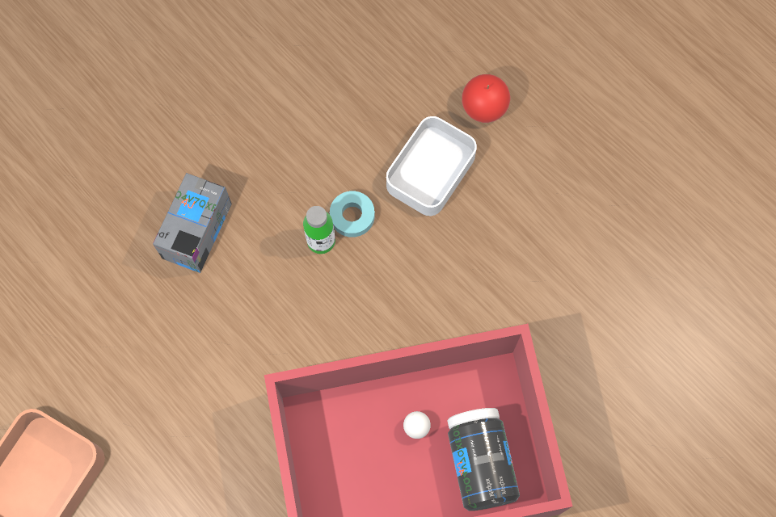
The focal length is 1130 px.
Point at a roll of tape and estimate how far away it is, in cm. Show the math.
Position in the image: (356, 202)
Endpoints: (346, 191), (359, 235)
Span in pixels = √((359 − 346)² + (235 − 191)²) = 46 px
Physical span ≈ 7.4 cm
Depth = focal length × physical span / span in pixels = 1130 × 7.4 / 46 = 181.8 cm
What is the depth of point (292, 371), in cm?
158.1
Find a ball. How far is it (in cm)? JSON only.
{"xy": [416, 425], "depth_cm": 163.5}
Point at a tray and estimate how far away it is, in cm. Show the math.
Position in the image: (431, 166)
Endpoints: (406, 203), (456, 127)
Span in pixels = √((456 − 406)² + (203 − 127)²) = 91 px
Physical span ≈ 15.1 cm
Depth = focal length × physical span / span in pixels = 1130 × 15.1 / 91 = 187.5 cm
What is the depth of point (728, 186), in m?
1.792
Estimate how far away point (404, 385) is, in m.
1.693
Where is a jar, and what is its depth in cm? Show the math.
Position in the image: (482, 460)
Endpoints: (472, 411), (492, 506)
Span in pixels = √((492 − 472)² + (506 − 411)²) = 97 px
Physical span ≈ 13.5 cm
Depth = focal length × physical span / span in pixels = 1130 × 13.5 / 97 = 157.3 cm
